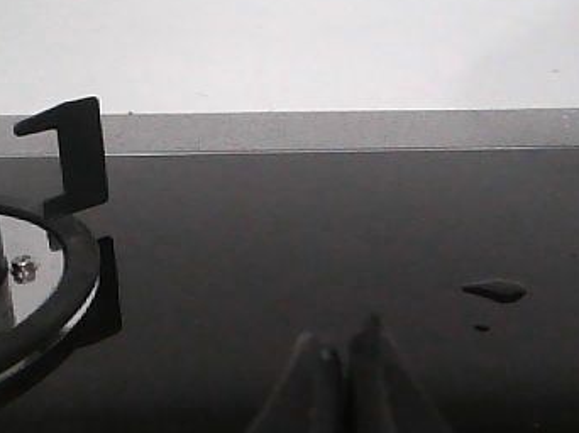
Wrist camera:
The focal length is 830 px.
Question: What depth would a depth sensor at the camera report for the point at (73,63)?
Answer: 55.2 cm.

Question: Which is further off, the point at (22,36) or the point at (87,300)?
Answer: The point at (22,36).

Question: What depth does the camera see the point at (66,246) at?
Answer: 35.5 cm.

